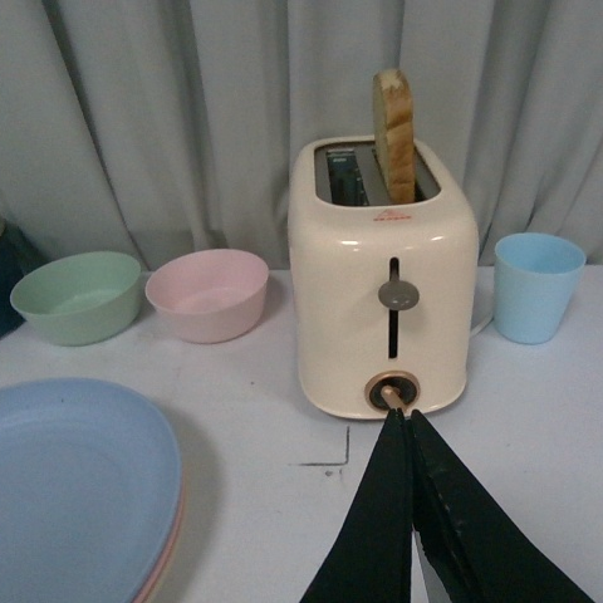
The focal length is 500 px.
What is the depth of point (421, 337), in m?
0.333
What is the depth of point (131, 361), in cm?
45.7
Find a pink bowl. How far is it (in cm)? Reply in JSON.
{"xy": [207, 294], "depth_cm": 53.3}
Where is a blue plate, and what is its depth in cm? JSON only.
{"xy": [62, 467], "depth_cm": 35.0}
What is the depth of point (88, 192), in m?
0.507
